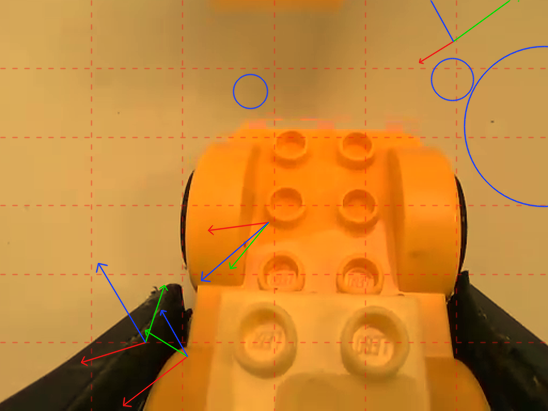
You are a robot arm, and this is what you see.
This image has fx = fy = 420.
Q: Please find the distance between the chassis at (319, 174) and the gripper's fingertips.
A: 1.2 inches
